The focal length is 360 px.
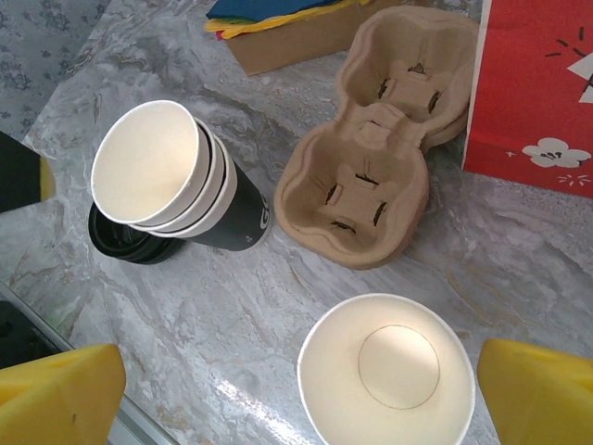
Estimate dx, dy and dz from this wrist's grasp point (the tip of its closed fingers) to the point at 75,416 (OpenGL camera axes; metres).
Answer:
(-0.048, -0.005, 0.018)

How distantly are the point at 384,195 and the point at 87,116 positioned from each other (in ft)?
1.460

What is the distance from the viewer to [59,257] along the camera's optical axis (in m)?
0.444

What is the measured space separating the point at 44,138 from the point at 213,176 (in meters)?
0.441

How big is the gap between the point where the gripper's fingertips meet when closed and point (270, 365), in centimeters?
24.1

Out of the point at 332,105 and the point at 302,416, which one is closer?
the point at 302,416

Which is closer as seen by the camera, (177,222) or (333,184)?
(177,222)

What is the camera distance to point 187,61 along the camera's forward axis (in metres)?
0.471

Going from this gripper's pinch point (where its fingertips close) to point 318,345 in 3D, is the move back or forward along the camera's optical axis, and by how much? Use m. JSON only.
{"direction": "forward", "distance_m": 0.119}

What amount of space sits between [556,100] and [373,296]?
144mm

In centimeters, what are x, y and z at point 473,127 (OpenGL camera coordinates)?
(12.0, 6.5, -24.5)

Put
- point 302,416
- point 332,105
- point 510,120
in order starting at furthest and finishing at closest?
point 332,105, point 302,416, point 510,120

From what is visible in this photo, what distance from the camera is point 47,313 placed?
42.4 centimetres

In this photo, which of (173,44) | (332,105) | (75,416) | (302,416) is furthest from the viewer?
(173,44)

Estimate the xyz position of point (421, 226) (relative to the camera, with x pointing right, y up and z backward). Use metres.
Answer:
(0.105, -0.003, -0.307)

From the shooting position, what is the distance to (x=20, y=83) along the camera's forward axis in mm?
560

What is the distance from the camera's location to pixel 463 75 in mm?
263

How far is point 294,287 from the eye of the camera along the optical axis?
1.081ft

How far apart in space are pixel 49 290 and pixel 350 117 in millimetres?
408

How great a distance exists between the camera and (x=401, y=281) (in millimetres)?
299

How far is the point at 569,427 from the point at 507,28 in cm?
16.9

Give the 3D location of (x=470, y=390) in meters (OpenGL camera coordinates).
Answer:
(0.079, -0.077, -0.165)

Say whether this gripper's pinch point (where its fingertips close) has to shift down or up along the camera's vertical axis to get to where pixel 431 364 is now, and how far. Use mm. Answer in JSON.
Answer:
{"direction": "down", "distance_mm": 72}

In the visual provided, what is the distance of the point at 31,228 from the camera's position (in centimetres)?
47.9

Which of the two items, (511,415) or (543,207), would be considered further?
(543,207)

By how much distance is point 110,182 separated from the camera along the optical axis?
256 mm

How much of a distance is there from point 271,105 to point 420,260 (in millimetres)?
231
